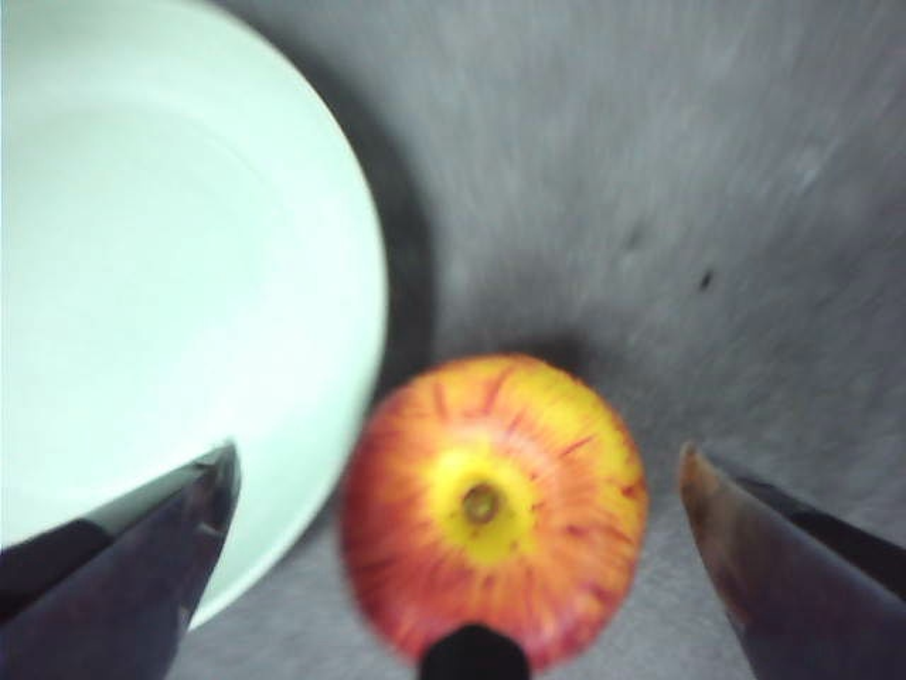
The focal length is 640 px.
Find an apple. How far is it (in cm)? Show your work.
Position in the image: (496, 502)
Edges: (341, 499), (645, 520)
Size in pixels = √((645 − 341)² + (520 − 499)²) = 305 px
Actual size ≈ 6.3 cm
Distance from the camera = focal length × actual size / size in pixels = 640 × 6.3 / 305 = 13.2 cm
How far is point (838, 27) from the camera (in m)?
0.21
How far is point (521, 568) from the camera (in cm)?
12.4
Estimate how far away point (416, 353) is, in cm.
19.9
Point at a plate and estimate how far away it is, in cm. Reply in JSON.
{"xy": [196, 282], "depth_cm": 20.4}
